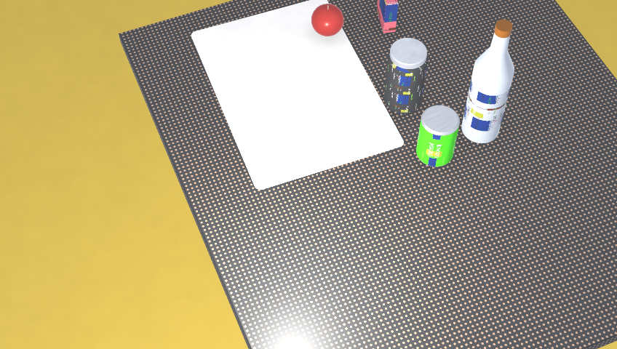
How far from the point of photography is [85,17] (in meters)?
3.09

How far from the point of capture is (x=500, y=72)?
185.6cm

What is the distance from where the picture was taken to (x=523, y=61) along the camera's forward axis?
7.039 ft

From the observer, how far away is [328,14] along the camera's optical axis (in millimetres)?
2136

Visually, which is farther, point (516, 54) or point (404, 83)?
point (516, 54)

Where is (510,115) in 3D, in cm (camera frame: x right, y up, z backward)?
(41.4, 12.0, -206.0)

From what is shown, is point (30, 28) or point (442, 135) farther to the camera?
point (30, 28)

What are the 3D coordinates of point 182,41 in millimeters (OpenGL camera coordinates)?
(-272, 288, -2176)

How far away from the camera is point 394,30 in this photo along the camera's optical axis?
2188mm

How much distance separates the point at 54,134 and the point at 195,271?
615 millimetres

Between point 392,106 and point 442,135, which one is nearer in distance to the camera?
point 442,135

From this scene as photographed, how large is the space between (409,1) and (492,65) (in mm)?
455

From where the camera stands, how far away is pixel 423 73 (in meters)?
1.98

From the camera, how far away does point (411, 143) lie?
201.9 centimetres

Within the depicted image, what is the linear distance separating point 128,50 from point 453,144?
28.88 inches

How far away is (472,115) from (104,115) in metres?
1.28

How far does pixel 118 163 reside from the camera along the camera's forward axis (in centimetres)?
277.1
